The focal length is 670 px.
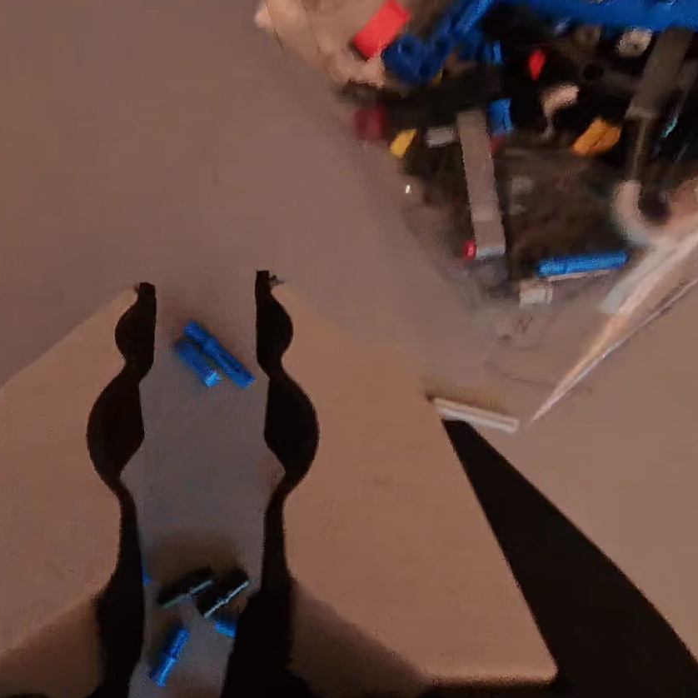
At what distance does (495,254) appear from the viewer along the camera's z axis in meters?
0.199

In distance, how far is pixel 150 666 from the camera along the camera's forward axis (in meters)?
0.176

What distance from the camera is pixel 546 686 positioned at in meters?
0.068

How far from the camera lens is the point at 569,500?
20.1 cm

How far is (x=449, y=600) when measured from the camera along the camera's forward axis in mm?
73

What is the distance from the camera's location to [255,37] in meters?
0.203

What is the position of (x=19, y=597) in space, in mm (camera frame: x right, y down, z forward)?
(-34, 26, 63)

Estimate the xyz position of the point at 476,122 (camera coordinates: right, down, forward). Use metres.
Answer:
(0.031, -0.061, 0.194)

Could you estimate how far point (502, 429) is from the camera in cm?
20.0

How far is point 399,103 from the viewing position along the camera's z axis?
196 millimetres

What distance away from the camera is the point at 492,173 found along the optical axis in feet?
0.640
